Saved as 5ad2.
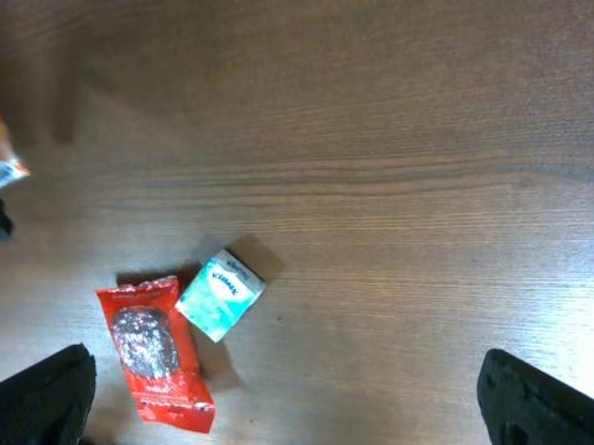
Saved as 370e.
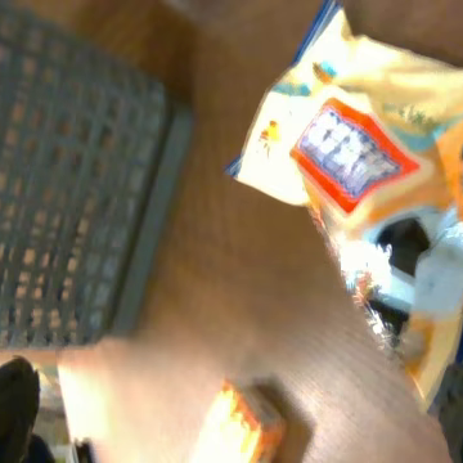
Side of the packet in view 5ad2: left.
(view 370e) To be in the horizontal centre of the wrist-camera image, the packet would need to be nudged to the left.
